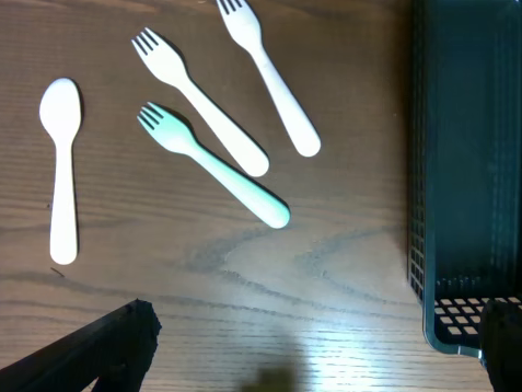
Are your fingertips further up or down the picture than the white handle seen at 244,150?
down
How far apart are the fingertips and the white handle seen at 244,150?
9.2 in
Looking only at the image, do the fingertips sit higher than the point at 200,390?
yes
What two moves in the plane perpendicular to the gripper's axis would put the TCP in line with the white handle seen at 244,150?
left by 2.4 in, then down by 1.1 in
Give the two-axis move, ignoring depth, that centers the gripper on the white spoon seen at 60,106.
left by 8.5 in, then up by 0.3 in
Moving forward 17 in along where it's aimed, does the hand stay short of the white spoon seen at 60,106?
no
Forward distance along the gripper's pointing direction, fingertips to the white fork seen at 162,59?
9.8 in
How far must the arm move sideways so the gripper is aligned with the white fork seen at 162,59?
left by 5.1 in
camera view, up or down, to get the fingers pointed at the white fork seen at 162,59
up
